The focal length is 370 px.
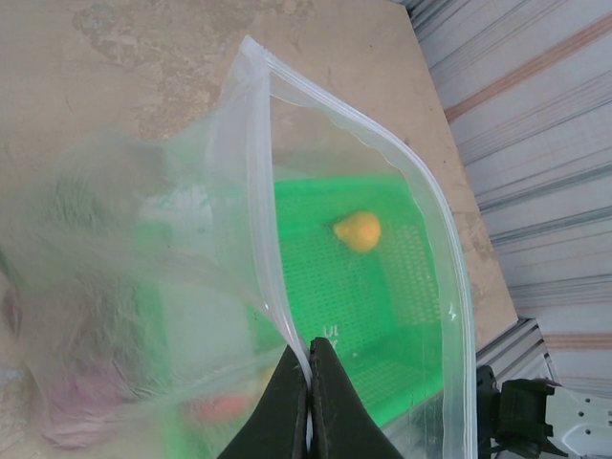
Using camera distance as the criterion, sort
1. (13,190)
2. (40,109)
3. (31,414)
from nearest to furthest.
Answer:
(31,414) → (13,190) → (40,109)

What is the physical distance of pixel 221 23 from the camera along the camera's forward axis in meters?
0.518

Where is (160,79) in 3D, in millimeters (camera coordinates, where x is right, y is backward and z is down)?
(-171, -446, -177)

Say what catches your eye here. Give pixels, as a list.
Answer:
- pale zipper (256,182)

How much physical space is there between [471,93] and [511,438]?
0.650 meters

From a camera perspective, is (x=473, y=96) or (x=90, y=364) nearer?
(x=90, y=364)

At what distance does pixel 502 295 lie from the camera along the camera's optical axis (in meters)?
0.726

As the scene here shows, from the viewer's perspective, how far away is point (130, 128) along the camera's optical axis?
1.349 feet

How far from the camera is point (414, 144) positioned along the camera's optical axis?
2.273 feet

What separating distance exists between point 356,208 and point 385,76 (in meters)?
0.329

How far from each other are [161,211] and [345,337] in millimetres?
281

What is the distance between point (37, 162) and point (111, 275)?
5.10 inches

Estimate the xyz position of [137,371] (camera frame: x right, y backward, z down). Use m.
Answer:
(-0.154, -0.344, 0.134)

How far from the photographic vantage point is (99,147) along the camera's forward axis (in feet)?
1.273

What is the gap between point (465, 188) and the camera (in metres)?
0.749

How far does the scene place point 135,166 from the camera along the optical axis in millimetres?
401

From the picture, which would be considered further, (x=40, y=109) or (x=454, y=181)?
(x=454, y=181)

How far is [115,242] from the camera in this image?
1.211 ft
